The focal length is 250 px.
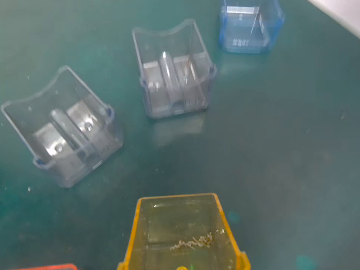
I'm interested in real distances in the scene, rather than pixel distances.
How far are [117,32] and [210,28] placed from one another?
0.095 metres

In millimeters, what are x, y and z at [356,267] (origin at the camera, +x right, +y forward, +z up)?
(123, 167, -87)

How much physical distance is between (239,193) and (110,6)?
22.4cm

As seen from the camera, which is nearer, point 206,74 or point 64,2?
point 206,74

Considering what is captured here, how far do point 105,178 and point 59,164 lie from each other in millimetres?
34

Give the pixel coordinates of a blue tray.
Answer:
(249, 16)

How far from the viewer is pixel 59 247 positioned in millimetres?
163

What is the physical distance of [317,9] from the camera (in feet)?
0.962

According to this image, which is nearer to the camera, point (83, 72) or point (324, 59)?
point (83, 72)

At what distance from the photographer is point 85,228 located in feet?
0.555

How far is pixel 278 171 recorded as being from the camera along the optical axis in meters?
0.197

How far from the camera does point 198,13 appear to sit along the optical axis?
0.907 feet

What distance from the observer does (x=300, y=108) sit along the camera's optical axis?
226 mm

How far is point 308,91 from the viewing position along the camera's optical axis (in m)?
0.235

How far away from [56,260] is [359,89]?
29.0 centimetres

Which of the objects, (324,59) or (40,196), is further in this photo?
(324,59)

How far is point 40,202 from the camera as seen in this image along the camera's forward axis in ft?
0.577

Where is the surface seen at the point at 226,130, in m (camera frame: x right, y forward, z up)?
(0.039, 0.211, 0.003)
